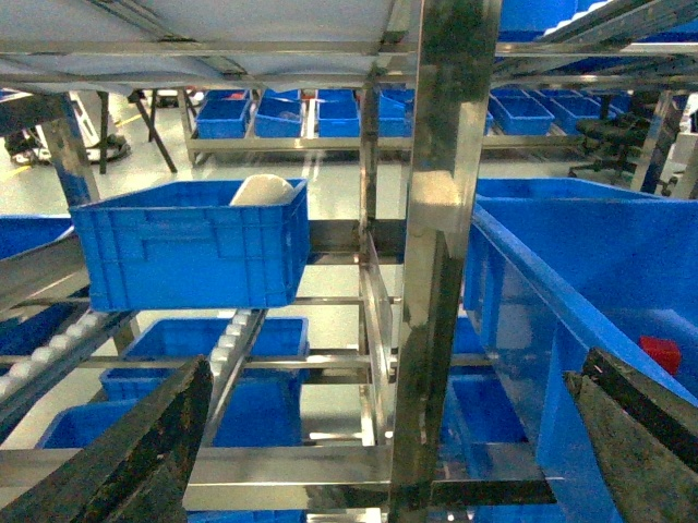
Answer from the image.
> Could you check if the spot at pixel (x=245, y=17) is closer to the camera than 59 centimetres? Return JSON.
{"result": true}
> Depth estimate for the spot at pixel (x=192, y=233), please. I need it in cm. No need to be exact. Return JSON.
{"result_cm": 64}
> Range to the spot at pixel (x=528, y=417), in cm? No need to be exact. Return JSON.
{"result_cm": 40}
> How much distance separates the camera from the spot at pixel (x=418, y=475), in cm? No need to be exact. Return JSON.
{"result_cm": 37}
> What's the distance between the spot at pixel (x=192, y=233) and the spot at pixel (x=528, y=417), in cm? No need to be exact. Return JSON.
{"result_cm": 50}
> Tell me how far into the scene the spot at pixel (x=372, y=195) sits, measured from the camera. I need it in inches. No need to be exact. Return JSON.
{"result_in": 40}
